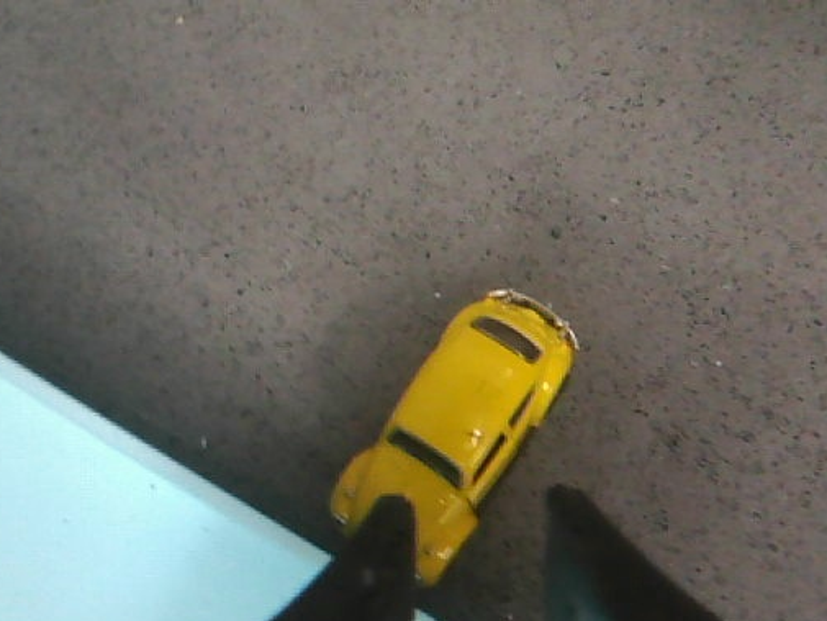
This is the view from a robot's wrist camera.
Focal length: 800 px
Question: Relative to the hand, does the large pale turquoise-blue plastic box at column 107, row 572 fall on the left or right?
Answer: left

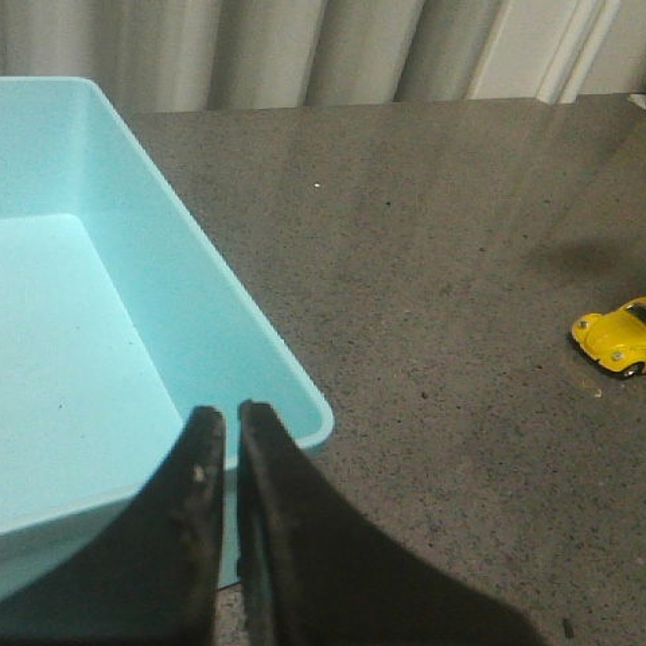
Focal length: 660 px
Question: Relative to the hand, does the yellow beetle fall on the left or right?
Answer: right

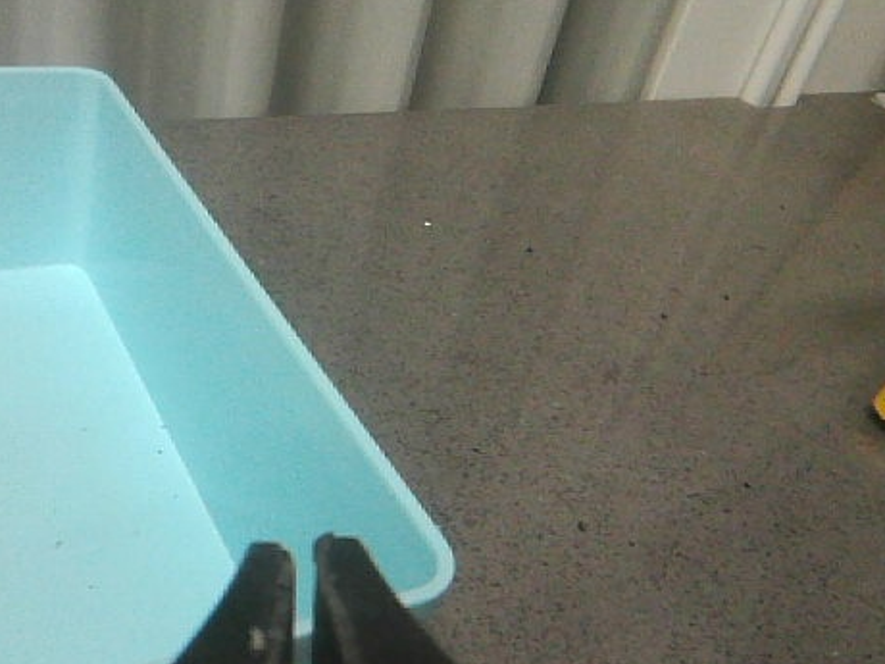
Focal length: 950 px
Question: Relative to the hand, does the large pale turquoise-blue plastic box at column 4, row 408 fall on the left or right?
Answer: left

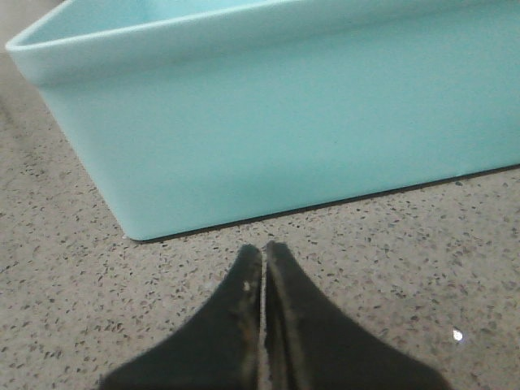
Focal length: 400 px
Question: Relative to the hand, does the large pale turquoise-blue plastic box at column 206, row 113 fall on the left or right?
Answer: left

